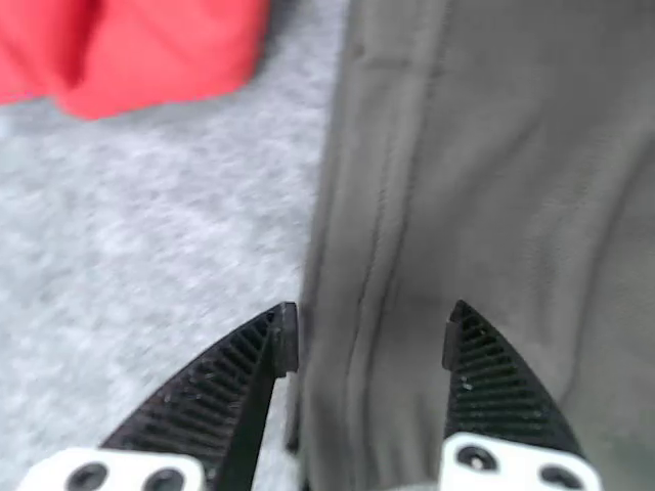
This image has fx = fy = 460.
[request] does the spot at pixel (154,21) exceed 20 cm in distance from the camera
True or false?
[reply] False.
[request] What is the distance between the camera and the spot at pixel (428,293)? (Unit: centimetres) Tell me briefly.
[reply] About 13.3 cm.
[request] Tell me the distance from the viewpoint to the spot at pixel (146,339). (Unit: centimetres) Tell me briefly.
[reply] 14.2 cm or so.
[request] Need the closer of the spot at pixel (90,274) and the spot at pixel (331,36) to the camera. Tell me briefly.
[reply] The nearer one is the spot at pixel (331,36).
